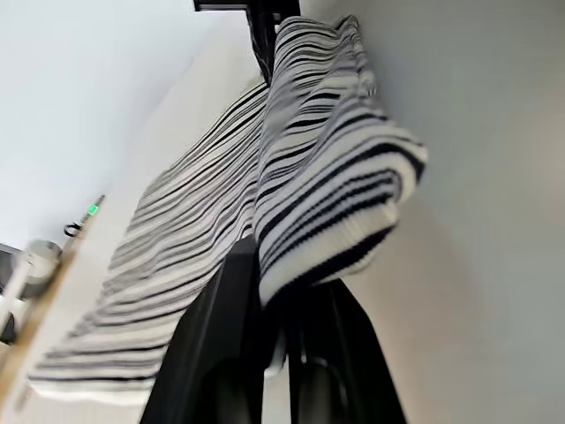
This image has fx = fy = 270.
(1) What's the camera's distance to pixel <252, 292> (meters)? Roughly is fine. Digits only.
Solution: 0.06
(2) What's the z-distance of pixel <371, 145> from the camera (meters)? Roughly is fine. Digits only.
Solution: 0.07
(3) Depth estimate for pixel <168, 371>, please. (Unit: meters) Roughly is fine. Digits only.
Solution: 0.05
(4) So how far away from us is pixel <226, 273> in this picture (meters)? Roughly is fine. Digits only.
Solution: 0.06
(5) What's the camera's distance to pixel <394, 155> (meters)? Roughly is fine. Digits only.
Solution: 0.07
